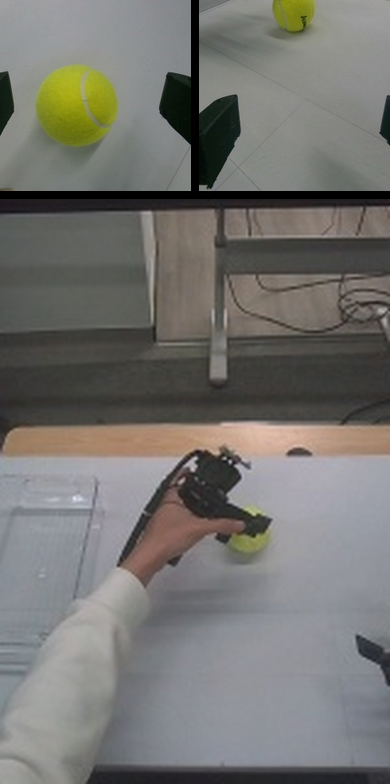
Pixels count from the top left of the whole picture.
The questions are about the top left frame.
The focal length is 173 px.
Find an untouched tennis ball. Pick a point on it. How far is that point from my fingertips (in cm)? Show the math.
Where the fingertips would meet: at (83, 88), depth ≈ 10.8 cm
Untouched tennis ball: at (77, 105), depth ≈ 11.2 cm
Ahead = object depth - fingertip depth = 11.2 - 10.8 = 0.4 cm
Right of the fingertips ≈ -0.3 cm
Down from the fingertips ≈ 1.1 cm
Distance = √(ahead² + right² + down²) = √(0.4² + (-0.3)² + 1.1²) = 1.2 cm
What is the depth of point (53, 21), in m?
0.21
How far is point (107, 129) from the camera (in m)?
0.13
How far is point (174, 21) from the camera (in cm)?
23.9
